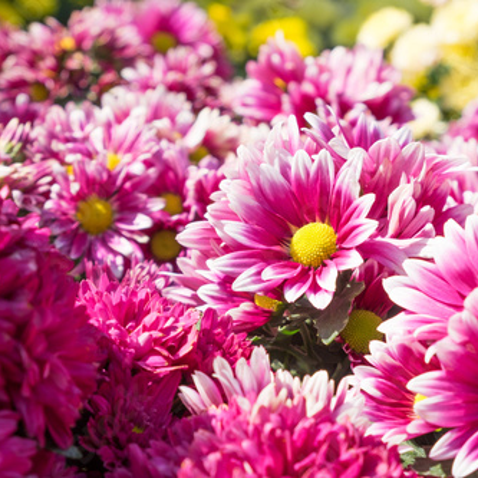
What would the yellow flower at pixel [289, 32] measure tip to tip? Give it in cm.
6.0

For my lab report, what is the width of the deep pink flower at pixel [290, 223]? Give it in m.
0.060

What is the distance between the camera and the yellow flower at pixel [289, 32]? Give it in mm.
1026

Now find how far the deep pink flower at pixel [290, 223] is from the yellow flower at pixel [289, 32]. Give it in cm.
73.2

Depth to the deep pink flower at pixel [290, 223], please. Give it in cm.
32.3

